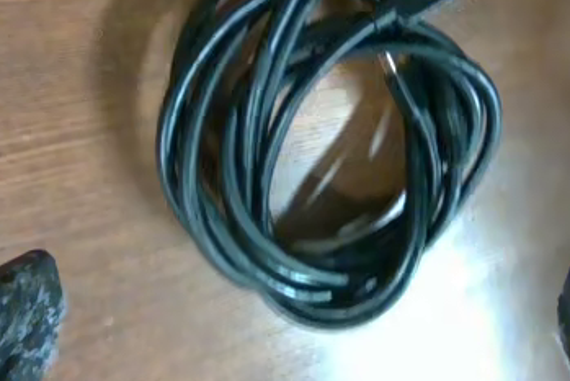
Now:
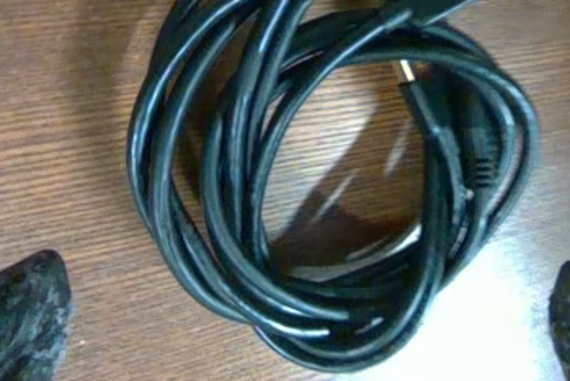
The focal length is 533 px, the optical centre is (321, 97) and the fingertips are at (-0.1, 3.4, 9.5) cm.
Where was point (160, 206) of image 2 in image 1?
[188, 190]
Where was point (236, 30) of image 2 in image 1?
[248, 32]
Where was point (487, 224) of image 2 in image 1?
[461, 194]
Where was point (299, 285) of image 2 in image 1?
[305, 255]
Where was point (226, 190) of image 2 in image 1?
[241, 175]
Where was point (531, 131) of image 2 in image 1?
[495, 111]
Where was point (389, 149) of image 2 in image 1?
[373, 134]
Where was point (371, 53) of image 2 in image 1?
[363, 48]
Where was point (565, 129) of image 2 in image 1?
[518, 111]
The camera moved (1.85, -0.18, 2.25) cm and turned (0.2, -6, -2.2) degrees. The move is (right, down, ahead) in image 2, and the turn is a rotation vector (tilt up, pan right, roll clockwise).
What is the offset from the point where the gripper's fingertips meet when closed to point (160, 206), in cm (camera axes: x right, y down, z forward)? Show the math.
Same point in image 1: (188, 190)
Lens distortion: small
Without the rotation = (188, 190) rotated by (-0.2, 6, 2.2) degrees = (243, 186)
Parallax in x = 243 − 160 = 83 px
Pixels from centre = 243 − 321 = -78 px
Depth = (focal length × move right − pixels from centre × move ahead) ÷ parallax = (533 × 1.85 − (-78) × 2.25) ÷ 83 = (986.05 − (-175.5)) ÷ 83 = 1161.55 ÷ 83 = 14.0 cm
Right of the camera = (x − centre x) × depth ÷ focal length = (160 − 321) × 14.0 ÷ 533 = -4.2 cm
Down from the camera = (y − centre y) × depth ÷ focal length = (206 − 97) × 14.0 ÷ 533 = 2.9 cm
From the fingertips = (right, down, depth) − fingertips = (-4.2, 2.9, 14.0) − (-0.1, 3.4, 9.5) = (-4.1, -0.5, 4.5) cm
Between the fingers? no
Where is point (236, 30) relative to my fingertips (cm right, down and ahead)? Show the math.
Same point in image 1: (248, 32)
Lens distortion: small
Without the rotation = (248, 32) rotated by (-0.2, 6, 2.2) degrees = (307, 33)
Parallax in x = 307 − 236 = 71 px
Pixels from centre = 307 − 321 = -14 px
Depth = (focal length × move right − pixels from centre × move ahead) ÷ parallax = (533 × 1.85 − (-14) × 2.25) ÷ 71 = (986.05 − (-31.5)) ÷ 71 = 1017.55 ÷ 71 = 14.3 cm
Right of the camera = (x − centre x) × depth ÷ focal length = (236 − 321) × 14.3 ÷ 533 = -2.3 cm
Down from the camera = (y − centre y) × depth ÷ focal length = (30 − 97) × 14.3 ÷ 533 = -1.8 cm
From the fingertips = (right, down, depth) − fingertips = (-2.3, -1.8, 14.3) − (-0.1, 3.4, 9.5) = (-2.2, -5.2, 4.8) cm
Between the fingers? no
